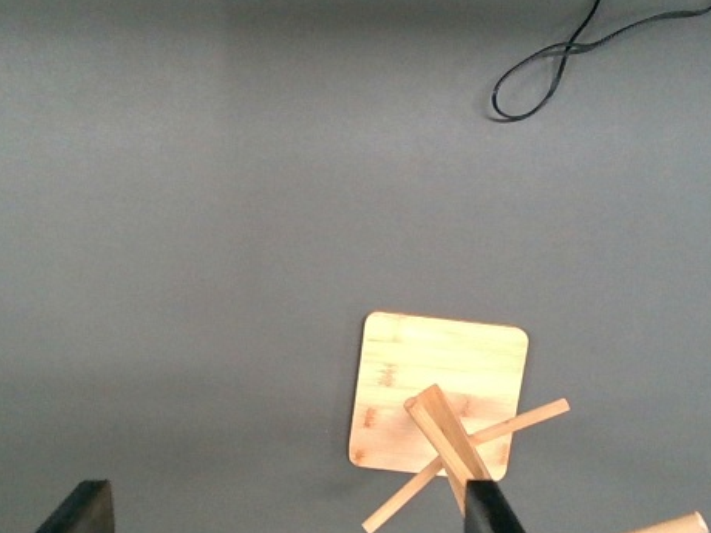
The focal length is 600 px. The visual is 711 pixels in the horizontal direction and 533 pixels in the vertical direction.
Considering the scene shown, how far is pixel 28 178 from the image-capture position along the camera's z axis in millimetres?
566

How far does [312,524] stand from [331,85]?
1.459 feet

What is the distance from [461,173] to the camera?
584 millimetres

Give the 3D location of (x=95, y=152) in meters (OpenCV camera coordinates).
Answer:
(-0.252, -0.111, 0.567)

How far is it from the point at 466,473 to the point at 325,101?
14.18 inches

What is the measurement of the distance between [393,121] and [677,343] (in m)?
0.358

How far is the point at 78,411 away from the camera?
1.945ft

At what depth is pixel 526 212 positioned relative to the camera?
23.23 inches

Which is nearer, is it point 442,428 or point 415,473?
point 442,428

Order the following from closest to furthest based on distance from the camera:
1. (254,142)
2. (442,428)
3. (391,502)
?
(442,428) → (391,502) → (254,142)

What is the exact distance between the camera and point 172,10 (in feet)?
1.825

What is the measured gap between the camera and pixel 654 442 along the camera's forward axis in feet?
2.036

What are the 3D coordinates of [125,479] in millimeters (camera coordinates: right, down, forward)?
(-241, 224, 603)

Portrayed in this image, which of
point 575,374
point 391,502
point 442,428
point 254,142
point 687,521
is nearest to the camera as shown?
point 687,521

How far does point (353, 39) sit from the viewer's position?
56.6 cm

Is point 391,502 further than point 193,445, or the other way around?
point 193,445

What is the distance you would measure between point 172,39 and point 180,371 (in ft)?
1.057

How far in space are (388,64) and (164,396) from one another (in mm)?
394

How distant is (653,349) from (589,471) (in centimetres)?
14.0

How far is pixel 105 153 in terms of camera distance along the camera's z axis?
0.567 m

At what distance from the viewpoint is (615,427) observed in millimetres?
617

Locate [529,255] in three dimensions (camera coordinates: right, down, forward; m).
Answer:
(0.168, -0.010, 0.595)

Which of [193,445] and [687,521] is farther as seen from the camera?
[193,445]
